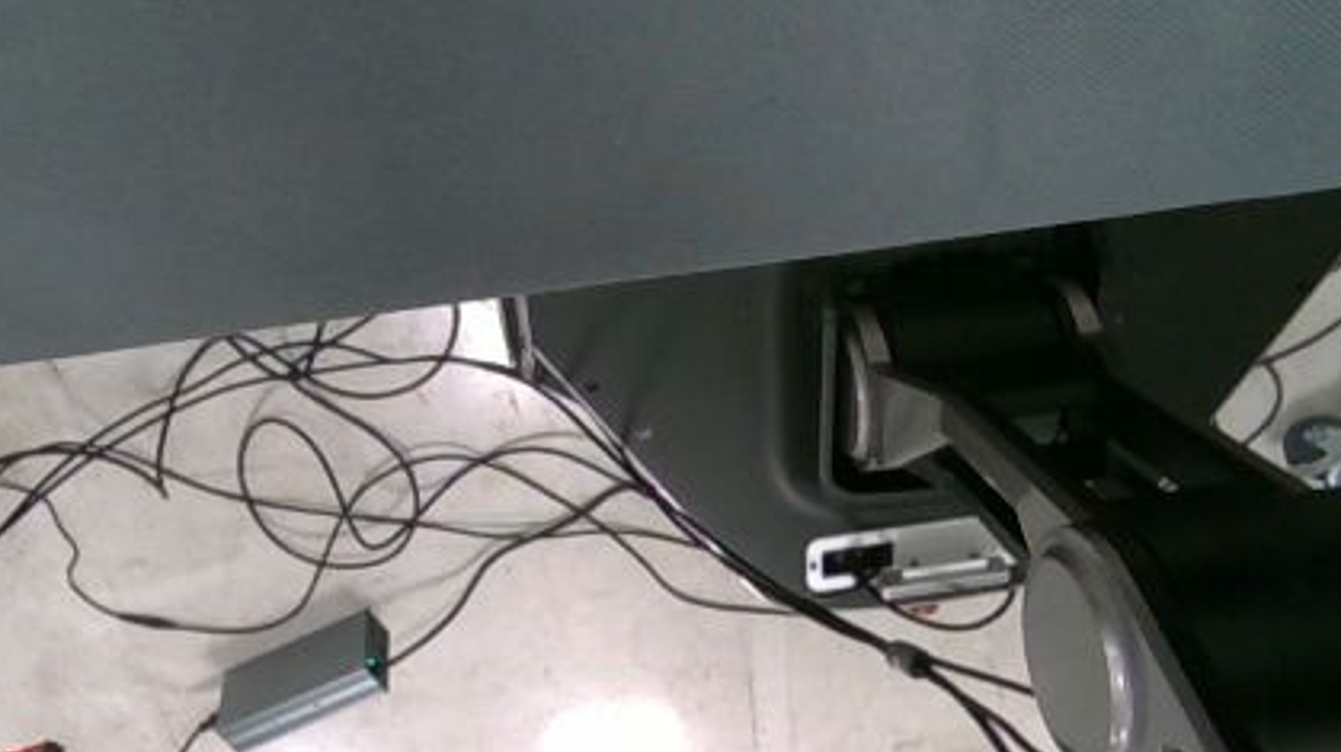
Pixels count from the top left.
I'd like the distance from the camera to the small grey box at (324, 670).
1.38 meters
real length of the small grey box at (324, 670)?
0.21 meters
